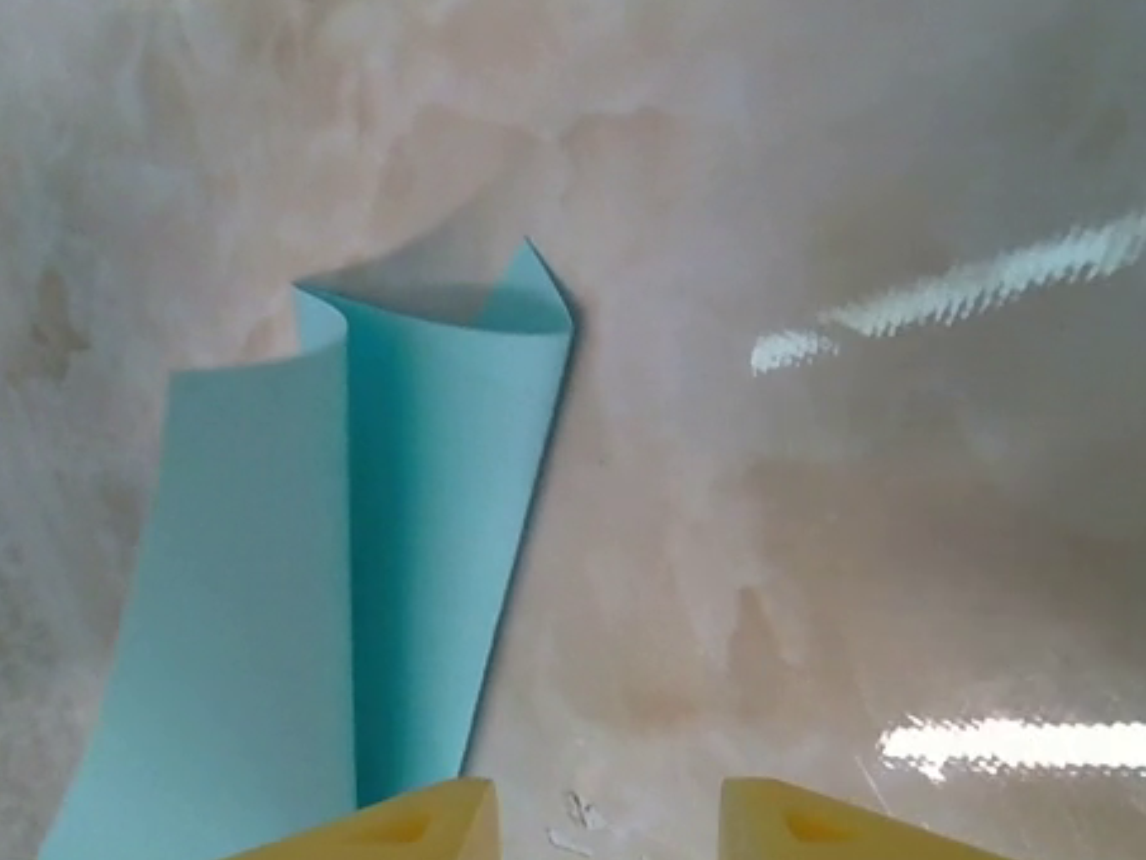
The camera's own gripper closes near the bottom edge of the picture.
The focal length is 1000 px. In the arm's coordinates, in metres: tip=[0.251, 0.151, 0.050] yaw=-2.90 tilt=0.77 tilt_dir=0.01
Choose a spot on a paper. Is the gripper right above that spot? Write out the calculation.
Paper: at (320, 494)
Spot straight below the gripper: (843, 663)
Offset right in the image ≈ -0.073 m
Offset up in the image ≈ 0.012 m
Image right, in the arm's axes = (cos(yaw), sin(yaw)) = (cos(-2.90), sin(-2.90)) = (-0.971, -0.239)
Image up, in the arm's axes = (-sin(yaw), cos(yaw)) = (0.239, -0.971)
Move = offset right × image right + offset up × image up = -0.073 × (-0.971, -0.239) + 0.012 × (0.239, -0.971) = (0.074, 0.006) m
Goal = tip + move = (0.251, 0.151) + (0.074, 0.006) = (0.325, 0.157) m
Length of the move = √(0.074² + 0.006²) = 0.074 m
Lined up (within 0.02 m)? 0.074 ≥ 0.02, so no
